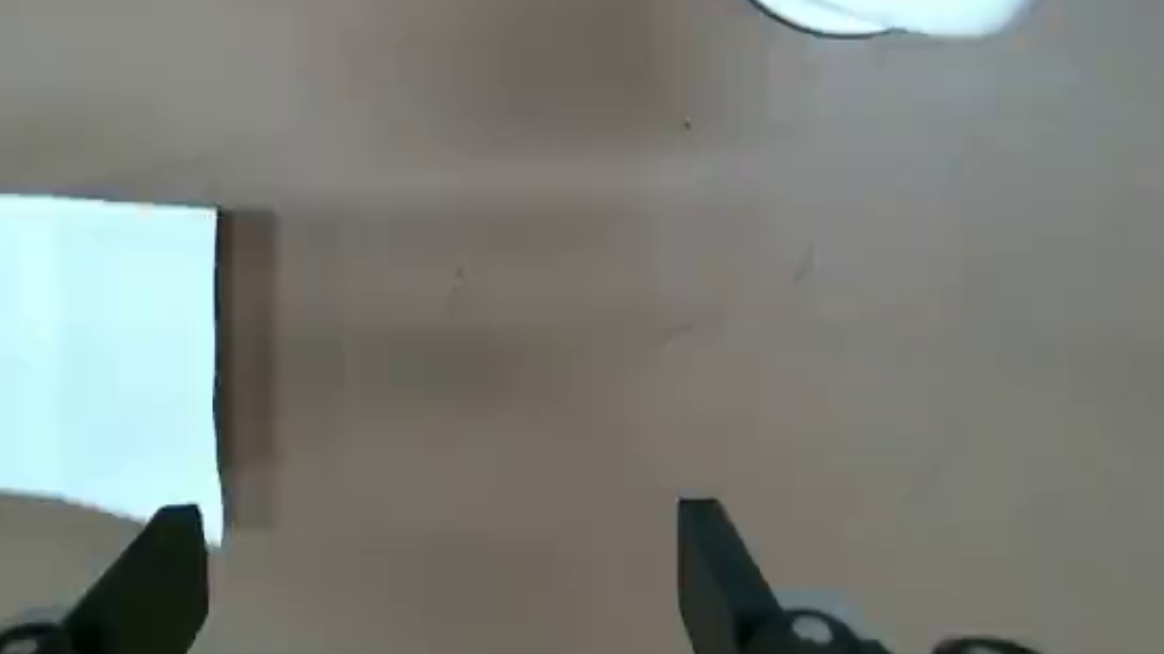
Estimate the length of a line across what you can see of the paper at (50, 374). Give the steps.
Real span ≈ 20.5 cm
Edges: (50, 198), (50, 497)
Span in the image = 497 − 198 = 299 px
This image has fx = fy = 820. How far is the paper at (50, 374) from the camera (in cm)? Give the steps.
Distance from the camera = focal length × real span / span in the image = 820 × 20.5 / 299 = 56.2 cm
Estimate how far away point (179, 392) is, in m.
0.522
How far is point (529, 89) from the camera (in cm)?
45.9
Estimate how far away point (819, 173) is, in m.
0.426
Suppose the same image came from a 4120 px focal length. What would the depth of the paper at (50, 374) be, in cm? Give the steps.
Distance from the camera = focal length × real span / span in the image = 4120 × 20.5 / 299 = 282.5 cm
